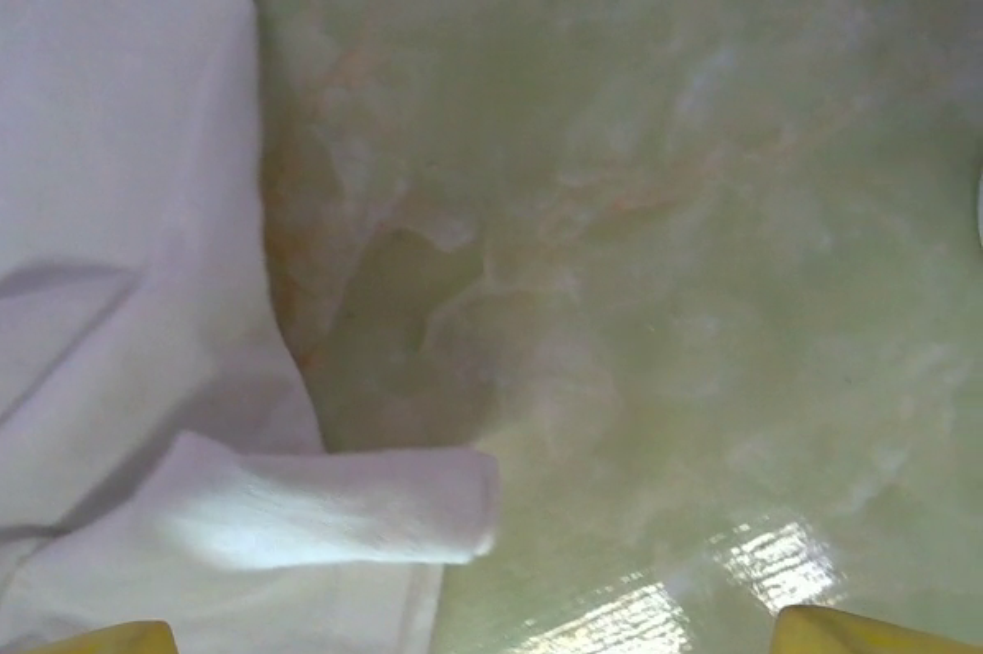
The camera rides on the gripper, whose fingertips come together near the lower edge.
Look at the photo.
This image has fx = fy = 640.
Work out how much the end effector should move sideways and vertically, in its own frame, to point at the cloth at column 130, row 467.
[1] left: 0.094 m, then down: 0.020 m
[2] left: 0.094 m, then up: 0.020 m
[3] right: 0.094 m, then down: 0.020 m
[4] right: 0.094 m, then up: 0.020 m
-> 1
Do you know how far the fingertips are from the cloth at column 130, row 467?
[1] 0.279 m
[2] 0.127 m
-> 2
